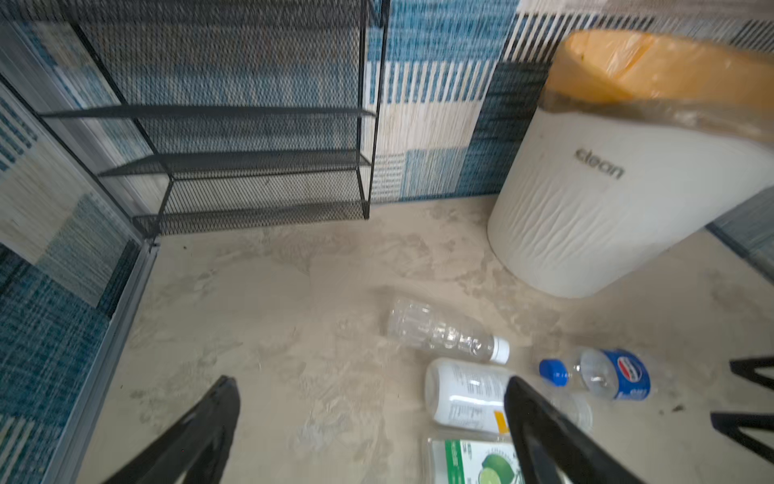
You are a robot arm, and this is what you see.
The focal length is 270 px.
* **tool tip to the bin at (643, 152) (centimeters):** 34.4
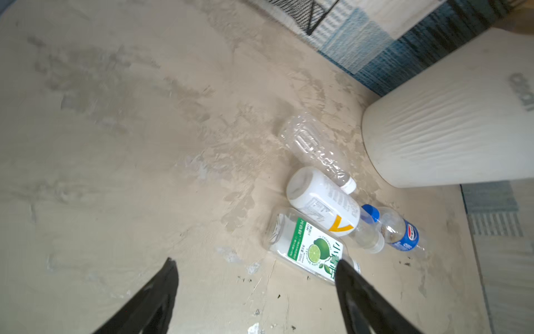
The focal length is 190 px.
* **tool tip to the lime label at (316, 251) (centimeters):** 20.4
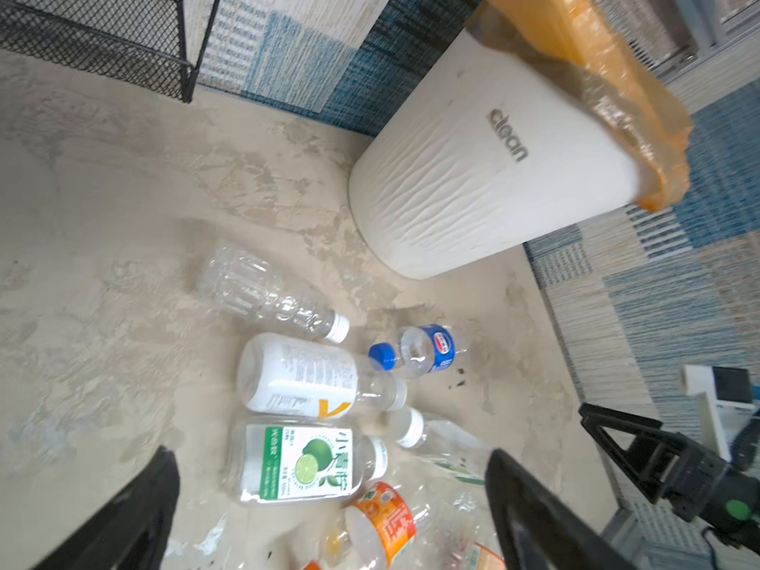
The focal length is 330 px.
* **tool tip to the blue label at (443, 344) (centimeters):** 35.0
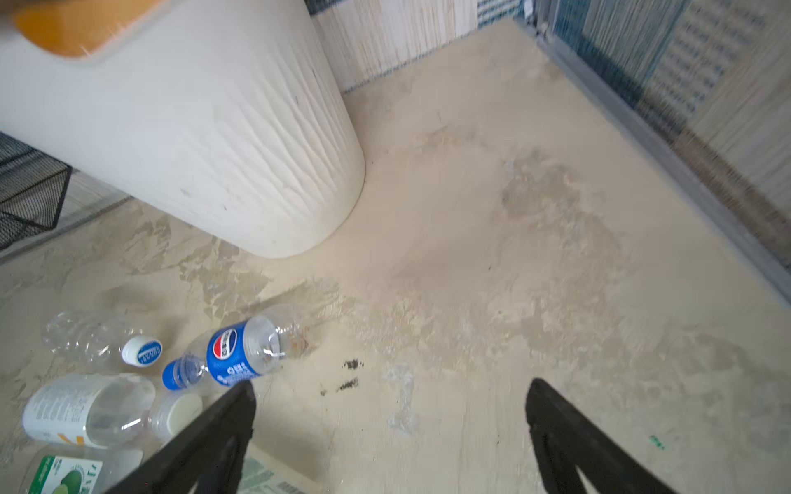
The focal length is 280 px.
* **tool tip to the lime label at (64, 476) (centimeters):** 41.7
